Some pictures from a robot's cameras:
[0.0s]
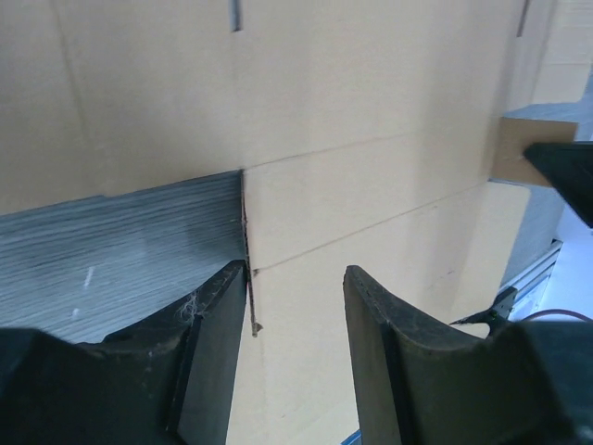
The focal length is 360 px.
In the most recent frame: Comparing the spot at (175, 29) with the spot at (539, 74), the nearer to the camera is the spot at (175, 29).
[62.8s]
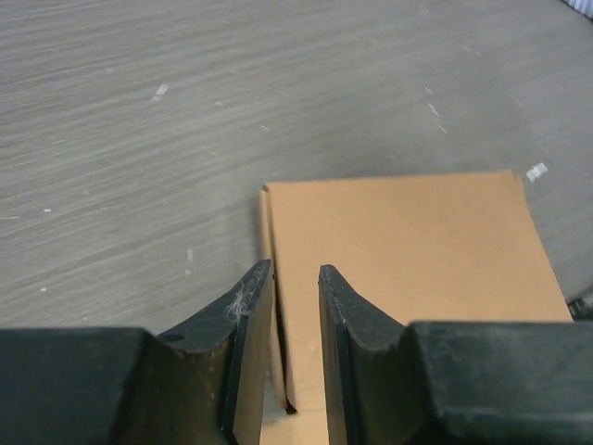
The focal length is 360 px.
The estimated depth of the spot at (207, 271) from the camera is 352 mm.
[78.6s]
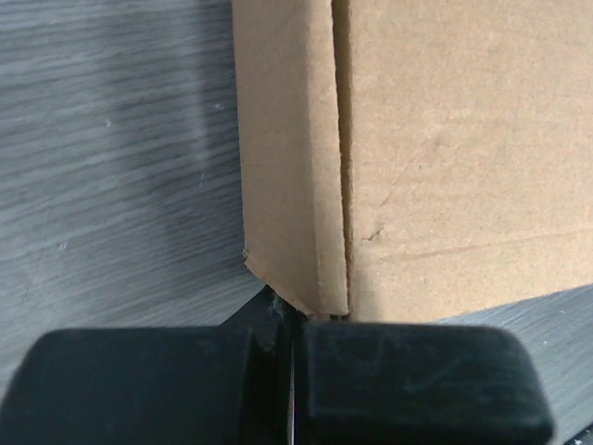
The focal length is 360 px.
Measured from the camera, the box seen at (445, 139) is 95 mm away.
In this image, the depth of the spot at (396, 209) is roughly 90 mm.
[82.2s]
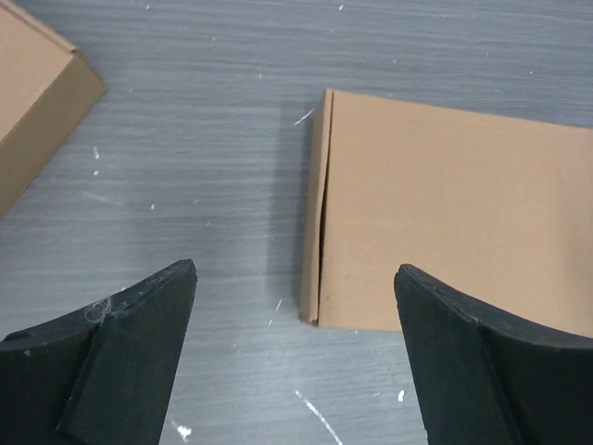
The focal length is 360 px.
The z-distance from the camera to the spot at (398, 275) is 143 mm.
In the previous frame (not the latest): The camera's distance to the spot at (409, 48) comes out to 87 mm.
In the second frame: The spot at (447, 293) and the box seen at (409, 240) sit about 54 mm from each other.
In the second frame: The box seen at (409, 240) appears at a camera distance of 313 mm.
